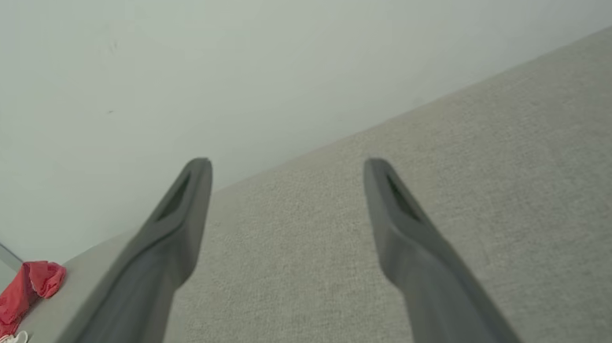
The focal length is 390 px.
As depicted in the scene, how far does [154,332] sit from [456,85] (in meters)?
0.633

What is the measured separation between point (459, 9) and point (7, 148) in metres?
0.939

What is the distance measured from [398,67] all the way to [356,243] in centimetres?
38.7

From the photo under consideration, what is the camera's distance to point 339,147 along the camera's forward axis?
467 millimetres

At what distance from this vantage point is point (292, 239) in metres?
0.361

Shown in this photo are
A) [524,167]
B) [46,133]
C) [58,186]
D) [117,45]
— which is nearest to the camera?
[524,167]

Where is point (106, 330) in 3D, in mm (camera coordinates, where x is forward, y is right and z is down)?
(61, -32, 26)

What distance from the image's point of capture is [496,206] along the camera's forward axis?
0.890ft

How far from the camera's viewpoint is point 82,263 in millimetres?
627

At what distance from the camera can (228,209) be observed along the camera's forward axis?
48.3 centimetres

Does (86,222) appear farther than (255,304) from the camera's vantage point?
Yes

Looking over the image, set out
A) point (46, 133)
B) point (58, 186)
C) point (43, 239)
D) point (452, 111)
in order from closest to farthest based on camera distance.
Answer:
point (452, 111)
point (46, 133)
point (58, 186)
point (43, 239)

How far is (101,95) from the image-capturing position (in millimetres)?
695

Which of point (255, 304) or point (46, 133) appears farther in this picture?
point (46, 133)

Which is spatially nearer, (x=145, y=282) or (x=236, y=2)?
(x=145, y=282)

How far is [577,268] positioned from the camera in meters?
0.216

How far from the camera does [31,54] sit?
65.9cm

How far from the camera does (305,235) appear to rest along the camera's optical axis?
0.355 metres

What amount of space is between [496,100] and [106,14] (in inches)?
23.47

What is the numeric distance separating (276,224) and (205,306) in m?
0.102

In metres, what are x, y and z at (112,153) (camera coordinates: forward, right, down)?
(0.773, -0.404, -0.038)

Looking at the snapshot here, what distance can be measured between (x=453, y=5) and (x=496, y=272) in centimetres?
44.3

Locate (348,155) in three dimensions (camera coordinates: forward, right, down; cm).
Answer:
(43.9, 4.7, -2.0)
